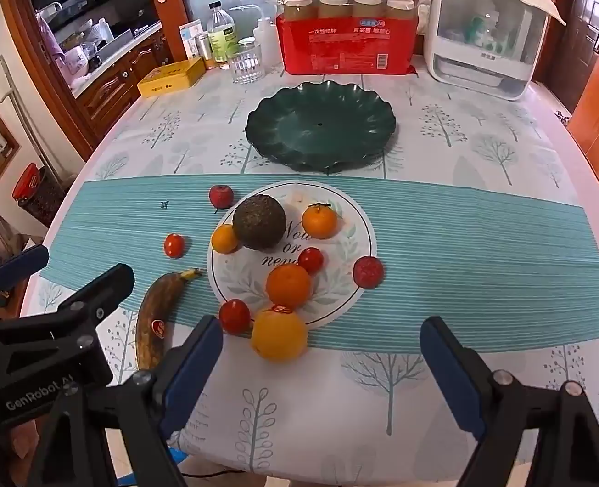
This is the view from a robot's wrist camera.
How far into the scene is the point at 381,13, counting from the camera?
Answer:
39.5 cm
the depth at the point at 197,93?
Answer:
58.4 cm
what is distance of the point at 91,257 to the camera
Answer:
37.0 cm
How far back from the lens is the point at 465,59?
Answer:
41.1 cm
From the camera's point of view, is the point at 452,363 more than 14 cm away? Answer yes or no.
Answer:
no
